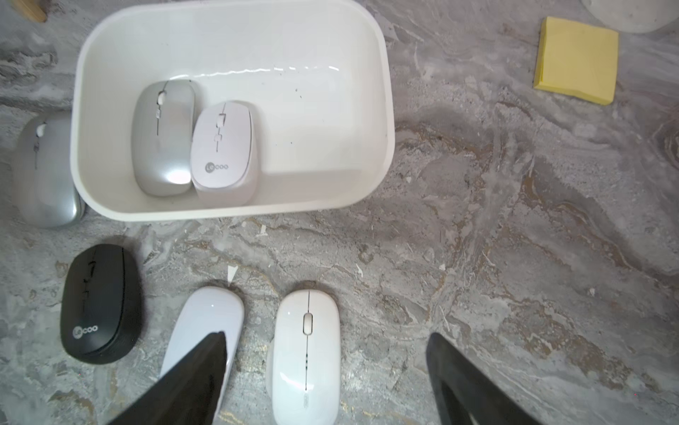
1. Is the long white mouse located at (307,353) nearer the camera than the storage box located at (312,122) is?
yes
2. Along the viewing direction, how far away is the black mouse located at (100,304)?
approximately 20.4 centimeters
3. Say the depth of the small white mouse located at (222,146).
approximately 21.5 centimeters
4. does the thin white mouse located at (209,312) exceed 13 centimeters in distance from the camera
yes
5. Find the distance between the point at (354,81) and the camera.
approximately 24.6 centimeters
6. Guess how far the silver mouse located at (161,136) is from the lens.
approximately 22.5 centimeters
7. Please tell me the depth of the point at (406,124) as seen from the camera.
approximately 25.2 centimeters
